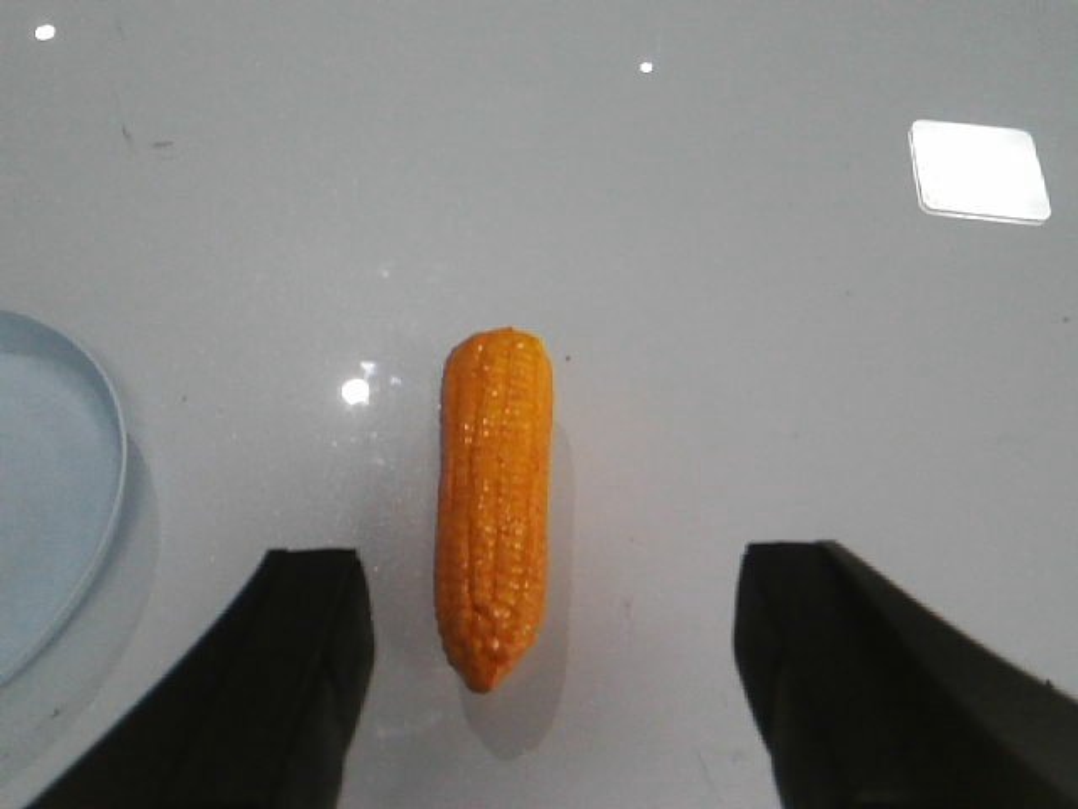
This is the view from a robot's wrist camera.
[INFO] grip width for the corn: 38 millimetres.
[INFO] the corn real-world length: 130 millimetres.
